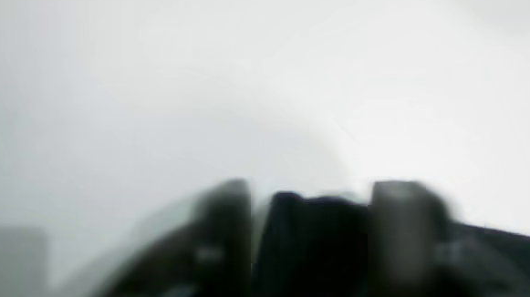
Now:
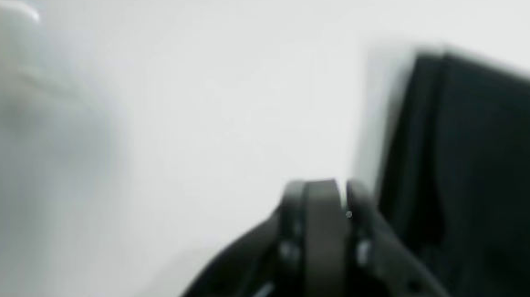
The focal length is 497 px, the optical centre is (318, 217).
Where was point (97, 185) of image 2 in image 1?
out of view
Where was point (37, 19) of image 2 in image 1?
out of view
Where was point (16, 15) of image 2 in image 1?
out of view
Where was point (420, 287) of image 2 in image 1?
on the gripper
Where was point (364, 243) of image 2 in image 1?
on the gripper
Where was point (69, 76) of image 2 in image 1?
out of view
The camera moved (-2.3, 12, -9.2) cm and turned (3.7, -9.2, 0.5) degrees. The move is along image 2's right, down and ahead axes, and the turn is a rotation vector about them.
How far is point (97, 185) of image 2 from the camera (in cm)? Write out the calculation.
Match in image 1: out of view, so can't triangulate
Depth by eye ~ 20.3 cm
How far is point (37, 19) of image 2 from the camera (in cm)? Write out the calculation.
Match in image 1: out of view, so can't triangulate
Depth by eye ~ 20.2 cm
